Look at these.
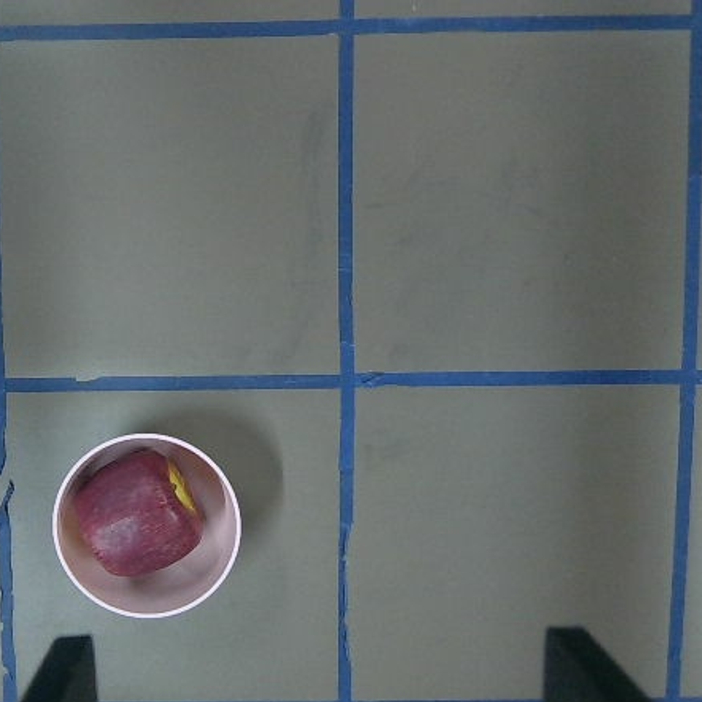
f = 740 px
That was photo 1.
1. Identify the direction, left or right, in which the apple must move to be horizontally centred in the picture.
right
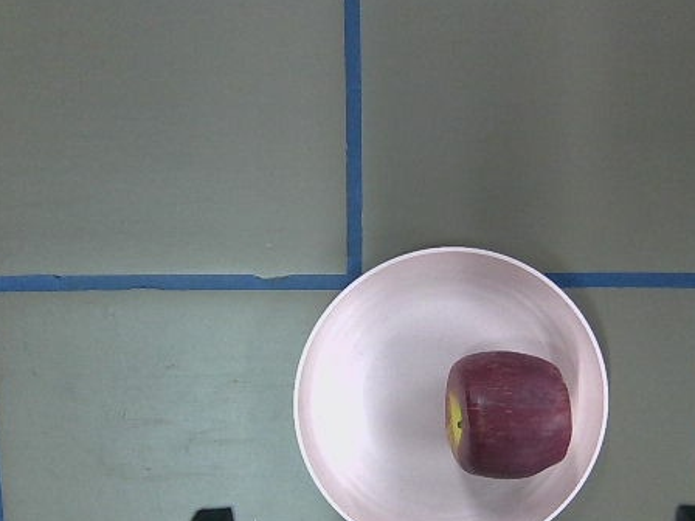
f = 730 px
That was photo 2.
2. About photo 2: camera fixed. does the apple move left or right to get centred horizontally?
left
